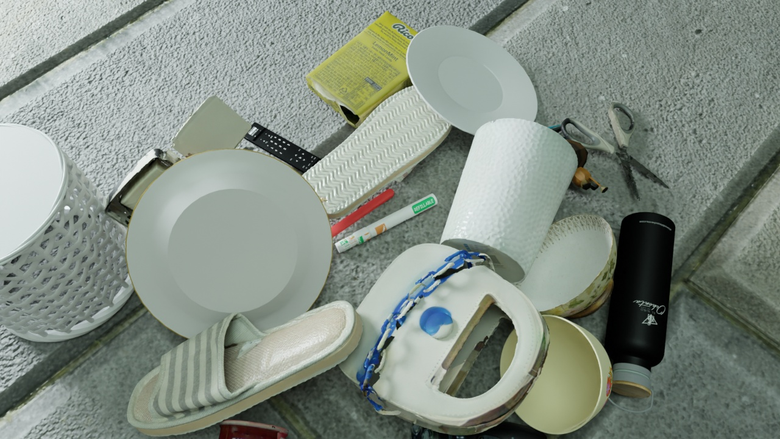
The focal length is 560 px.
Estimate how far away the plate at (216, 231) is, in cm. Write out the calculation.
Edges: (125, 243), (332, 243)
True span across the view ~ 23.5 cm
Apparent span = 332 - 125 = 207 px
Distance from the camera = focal length * true span / apparent span = 560 * 23.5 / 207 = 63.6 cm
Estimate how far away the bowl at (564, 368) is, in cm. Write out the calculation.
Edges: (553, 315), (553, 434)
True span across the view ~ 12.7 cm
Apparent span = 434 - 315 = 119 px
Distance from the camera = focal length * true span / apparent span = 560 * 12.7 / 119 = 59.8 cm
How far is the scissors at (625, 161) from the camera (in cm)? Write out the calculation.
Edges: (620, 103), (661, 185)
True span across the view ~ 12.7 cm
Apparent span = sqrt((661 - 620)**2 + (185 - 103)**2) = 92 px
Distance from the camera = focal length * true span / apparent span = 560 * 12.7 / 92 = 77.3 cm
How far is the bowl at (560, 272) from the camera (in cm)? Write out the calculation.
Edges: (567, 217), (566, 317)
True span across the view ~ 11.5 cm
Apparent span = sqrt((567 - 566)**2 + (317 - 217)**2) = 100 px
Distance from the camera = focal length * true span / apparent span = 560 * 11.5 / 100 = 64.4 cm
